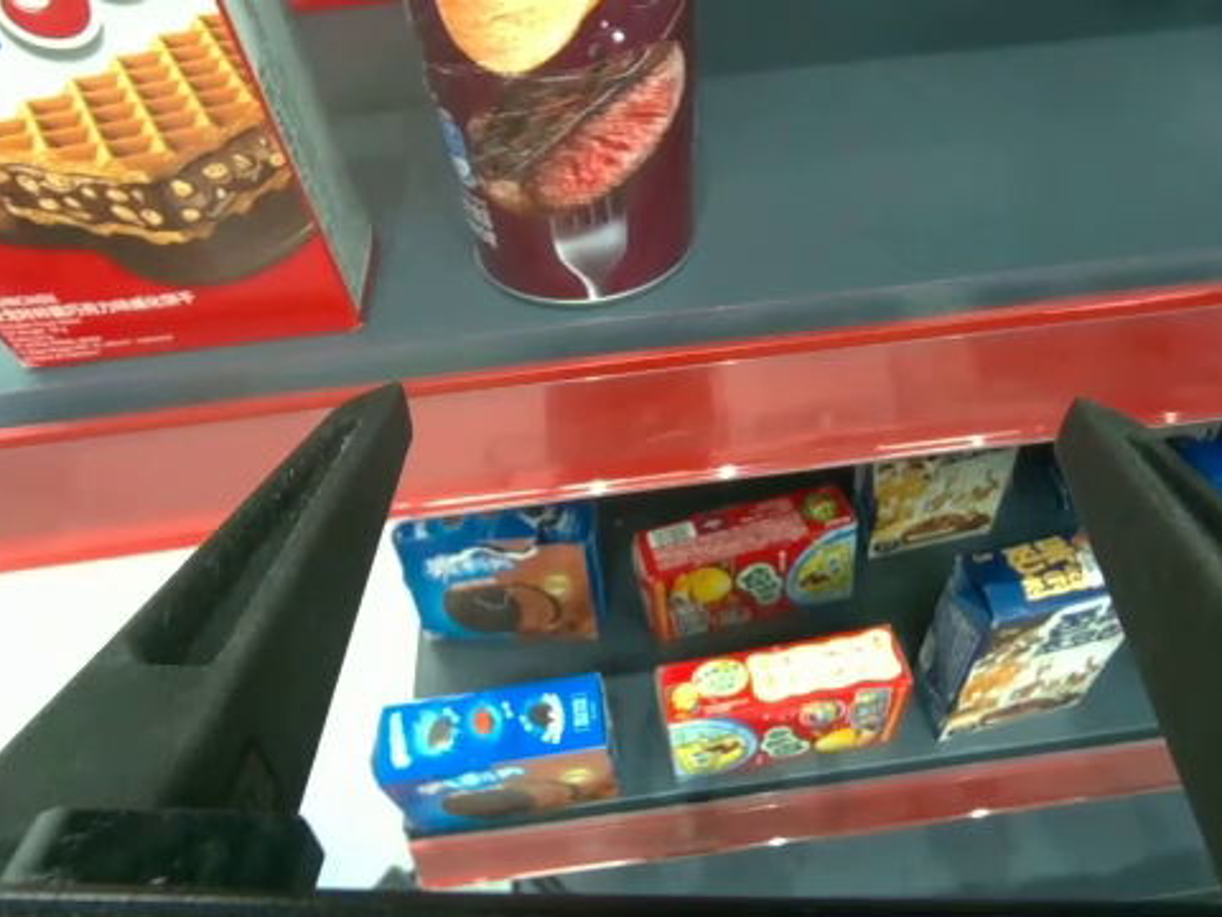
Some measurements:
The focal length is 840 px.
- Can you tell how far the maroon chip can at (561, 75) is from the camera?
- Its depth is about 17.0 cm.
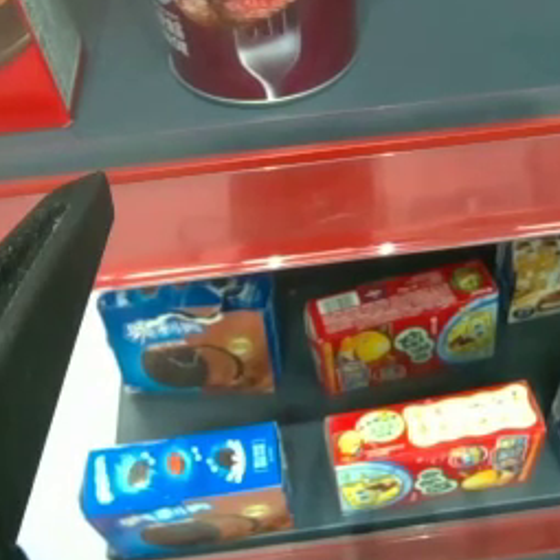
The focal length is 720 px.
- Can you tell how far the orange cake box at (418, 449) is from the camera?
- Its depth is about 44.2 cm.
